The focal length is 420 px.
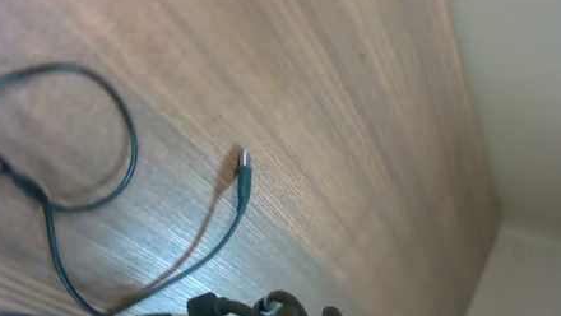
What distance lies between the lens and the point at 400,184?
1.780 feet

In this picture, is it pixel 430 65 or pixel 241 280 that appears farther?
pixel 430 65

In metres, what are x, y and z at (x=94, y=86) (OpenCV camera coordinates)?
(-0.108, -0.042, 0.253)

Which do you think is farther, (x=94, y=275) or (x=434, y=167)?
(x=434, y=167)

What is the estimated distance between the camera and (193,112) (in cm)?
30.2

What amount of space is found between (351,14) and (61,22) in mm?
263

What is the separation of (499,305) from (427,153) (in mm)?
490

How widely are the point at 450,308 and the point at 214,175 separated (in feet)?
2.19

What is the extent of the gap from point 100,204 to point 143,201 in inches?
1.13

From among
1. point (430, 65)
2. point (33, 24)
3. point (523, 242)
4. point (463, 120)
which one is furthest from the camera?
point (523, 242)

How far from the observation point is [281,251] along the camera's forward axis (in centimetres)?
39.5

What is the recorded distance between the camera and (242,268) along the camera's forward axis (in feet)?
1.19

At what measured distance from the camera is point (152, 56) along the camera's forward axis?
0.28 meters

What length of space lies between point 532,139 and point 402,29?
13.87 inches

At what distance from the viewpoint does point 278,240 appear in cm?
38.9

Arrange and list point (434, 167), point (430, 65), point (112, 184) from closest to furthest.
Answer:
point (112, 184)
point (430, 65)
point (434, 167)

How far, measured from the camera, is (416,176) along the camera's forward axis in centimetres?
56.9

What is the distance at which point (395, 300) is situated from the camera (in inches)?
23.34

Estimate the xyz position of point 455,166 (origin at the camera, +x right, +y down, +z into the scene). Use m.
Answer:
(0.291, 0.013, 0.665)

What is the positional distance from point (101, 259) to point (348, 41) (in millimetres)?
293

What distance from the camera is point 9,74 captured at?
0.732ft

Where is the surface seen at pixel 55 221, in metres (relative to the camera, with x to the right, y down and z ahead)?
(-0.131, 0.037, 0.249)

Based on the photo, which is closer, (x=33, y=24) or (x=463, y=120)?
(x=33, y=24)
